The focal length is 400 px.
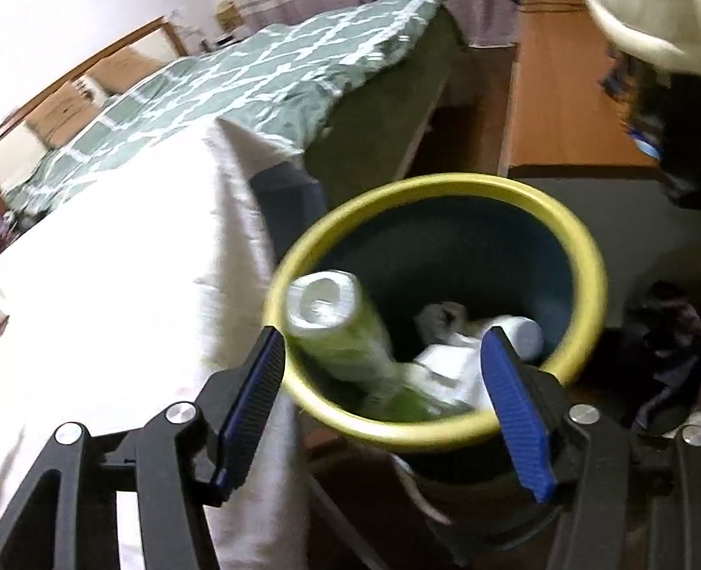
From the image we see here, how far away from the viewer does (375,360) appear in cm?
29.2

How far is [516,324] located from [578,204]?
0.282 m

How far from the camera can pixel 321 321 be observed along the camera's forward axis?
0.260 metres

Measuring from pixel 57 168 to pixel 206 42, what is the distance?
191.0 cm

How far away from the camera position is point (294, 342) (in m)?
0.275

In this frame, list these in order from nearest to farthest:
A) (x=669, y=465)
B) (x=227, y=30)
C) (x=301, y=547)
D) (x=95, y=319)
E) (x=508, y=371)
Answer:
(x=669, y=465), (x=508, y=371), (x=301, y=547), (x=95, y=319), (x=227, y=30)

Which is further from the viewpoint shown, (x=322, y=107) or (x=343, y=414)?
(x=322, y=107)

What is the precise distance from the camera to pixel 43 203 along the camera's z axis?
1406mm

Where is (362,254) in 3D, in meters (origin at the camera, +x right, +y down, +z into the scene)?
(0.011, -0.028, 0.363)

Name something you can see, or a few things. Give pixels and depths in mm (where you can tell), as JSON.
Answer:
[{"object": "small white bottle", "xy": [517, 331]}, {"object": "green bottle", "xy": [346, 338], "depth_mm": 261}]

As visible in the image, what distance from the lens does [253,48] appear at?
5.967ft

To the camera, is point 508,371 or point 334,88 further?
point 334,88

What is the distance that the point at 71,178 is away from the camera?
1.465 meters

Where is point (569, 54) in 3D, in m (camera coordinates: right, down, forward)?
(0.503, -0.522, 0.715)

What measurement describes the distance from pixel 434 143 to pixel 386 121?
680 mm

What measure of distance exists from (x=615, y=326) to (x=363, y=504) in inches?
27.25

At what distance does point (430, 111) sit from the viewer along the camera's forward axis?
145.3cm

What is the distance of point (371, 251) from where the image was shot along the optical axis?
365 millimetres
